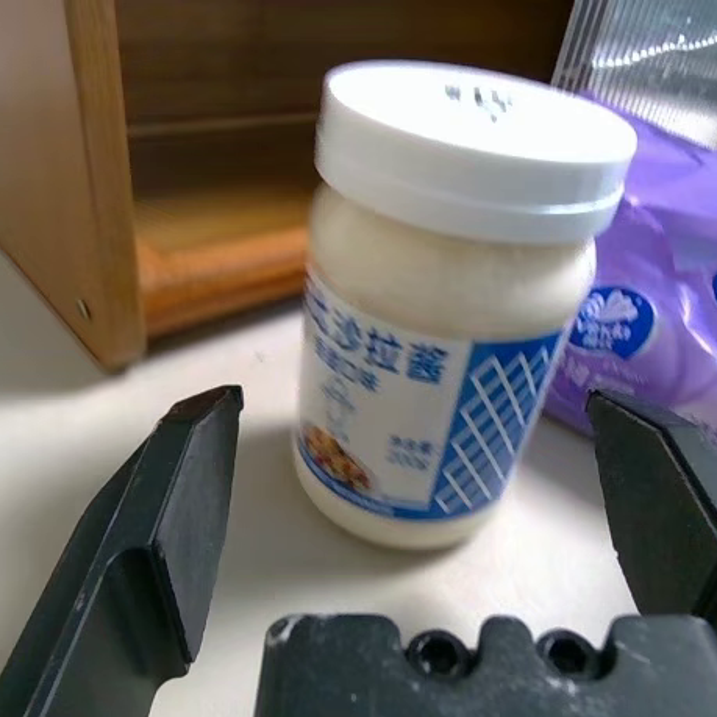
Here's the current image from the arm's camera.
To grasp the white bottle at (470,191), the gripper must open about 5.2 cm.
